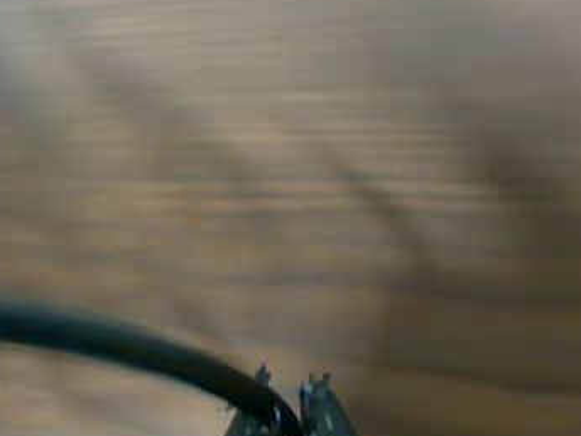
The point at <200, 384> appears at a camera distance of 171 millimeters.
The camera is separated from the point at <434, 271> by 175 millimeters.
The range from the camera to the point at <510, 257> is 174 millimeters.
